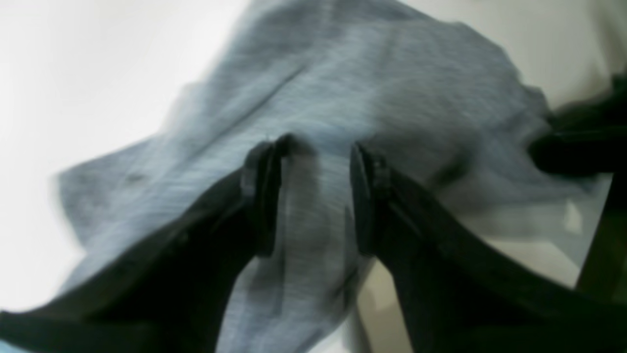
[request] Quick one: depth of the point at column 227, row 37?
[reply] 18.3 centimeters.
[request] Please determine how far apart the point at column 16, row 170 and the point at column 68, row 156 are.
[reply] 3.0 centimeters.
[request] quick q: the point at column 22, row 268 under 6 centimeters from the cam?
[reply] No.
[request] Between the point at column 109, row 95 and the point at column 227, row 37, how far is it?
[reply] 8.5 centimeters.
